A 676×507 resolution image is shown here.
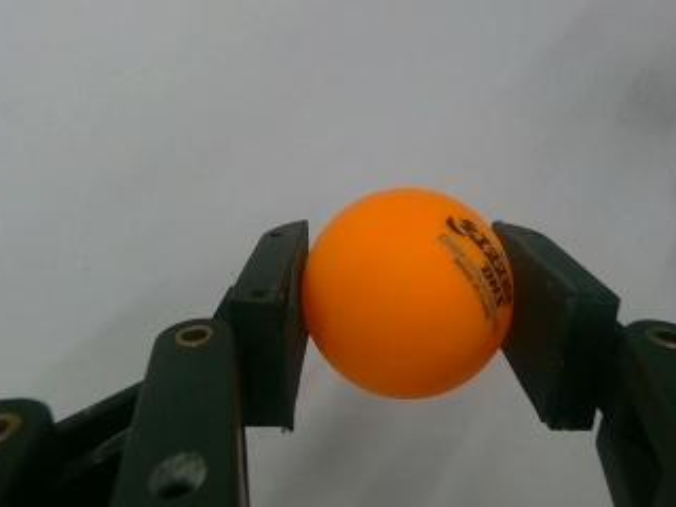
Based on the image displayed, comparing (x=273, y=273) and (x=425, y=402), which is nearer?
(x=273, y=273)

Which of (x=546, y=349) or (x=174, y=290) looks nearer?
(x=546, y=349)

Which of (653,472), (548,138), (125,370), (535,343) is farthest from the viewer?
(548,138)

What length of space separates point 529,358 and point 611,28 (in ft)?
0.823

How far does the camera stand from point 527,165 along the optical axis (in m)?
0.199

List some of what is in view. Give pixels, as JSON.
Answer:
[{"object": "small orange plastic ball", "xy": [402, 292]}]

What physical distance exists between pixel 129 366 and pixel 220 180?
7.6 cm

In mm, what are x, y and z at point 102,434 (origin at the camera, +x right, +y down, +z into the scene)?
(-34, 26, 68)

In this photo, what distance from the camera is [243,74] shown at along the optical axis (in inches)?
8.23

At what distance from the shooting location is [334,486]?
0.438 feet

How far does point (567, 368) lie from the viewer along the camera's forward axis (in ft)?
0.246

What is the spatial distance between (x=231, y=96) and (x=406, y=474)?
165 millimetres

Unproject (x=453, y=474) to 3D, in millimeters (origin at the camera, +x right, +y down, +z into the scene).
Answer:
(35, 67, 138)

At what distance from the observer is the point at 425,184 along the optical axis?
0.189 metres

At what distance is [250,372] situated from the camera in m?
0.078

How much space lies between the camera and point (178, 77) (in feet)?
0.673

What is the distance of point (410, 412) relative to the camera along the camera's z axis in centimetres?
14.5
